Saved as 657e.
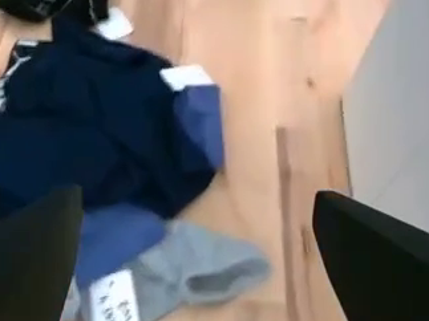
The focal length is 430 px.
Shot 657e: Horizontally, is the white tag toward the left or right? left
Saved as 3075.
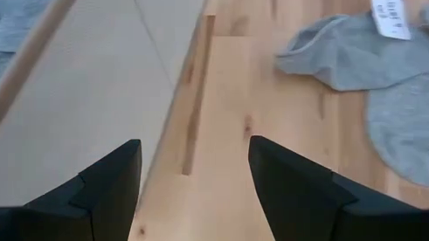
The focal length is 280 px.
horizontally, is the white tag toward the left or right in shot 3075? right
